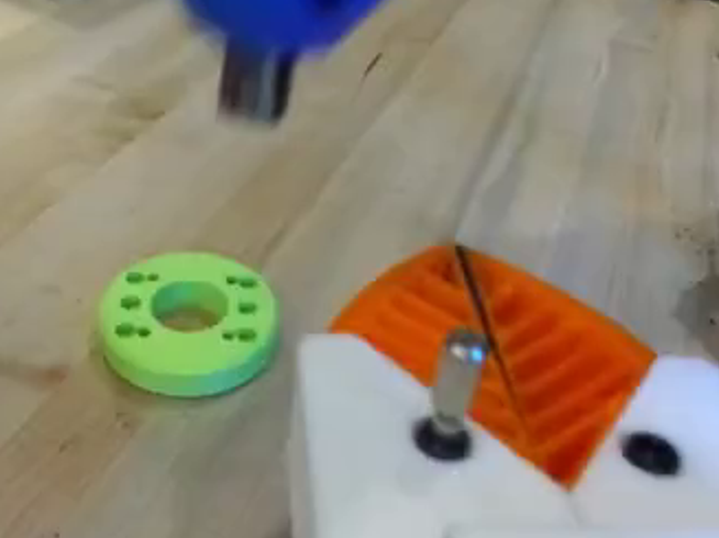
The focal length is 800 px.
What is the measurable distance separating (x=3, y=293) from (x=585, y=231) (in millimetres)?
350

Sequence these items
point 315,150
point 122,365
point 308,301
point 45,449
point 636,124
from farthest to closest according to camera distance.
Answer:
point 636,124
point 315,150
point 308,301
point 122,365
point 45,449

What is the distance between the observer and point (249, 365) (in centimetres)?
37.4

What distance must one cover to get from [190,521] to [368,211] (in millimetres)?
244

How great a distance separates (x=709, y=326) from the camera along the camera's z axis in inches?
18.23

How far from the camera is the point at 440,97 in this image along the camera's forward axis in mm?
643

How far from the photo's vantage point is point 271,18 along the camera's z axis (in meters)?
0.103

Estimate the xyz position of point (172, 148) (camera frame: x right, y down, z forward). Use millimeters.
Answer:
(-128, -83, 535)

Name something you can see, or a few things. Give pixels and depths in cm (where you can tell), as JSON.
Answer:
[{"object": "screw", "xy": [449, 370]}, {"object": "holder", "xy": [533, 499], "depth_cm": 11.4}]

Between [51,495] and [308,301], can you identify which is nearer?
[51,495]

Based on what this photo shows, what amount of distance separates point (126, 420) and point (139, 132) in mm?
257

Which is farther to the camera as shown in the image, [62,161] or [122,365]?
[62,161]

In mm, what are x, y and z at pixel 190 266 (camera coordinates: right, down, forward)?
(-88, -1, 410)

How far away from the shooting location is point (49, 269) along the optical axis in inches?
16.66

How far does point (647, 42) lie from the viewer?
780mm

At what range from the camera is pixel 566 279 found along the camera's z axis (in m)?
0.478

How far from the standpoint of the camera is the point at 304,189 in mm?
515

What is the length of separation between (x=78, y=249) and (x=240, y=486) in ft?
0.598
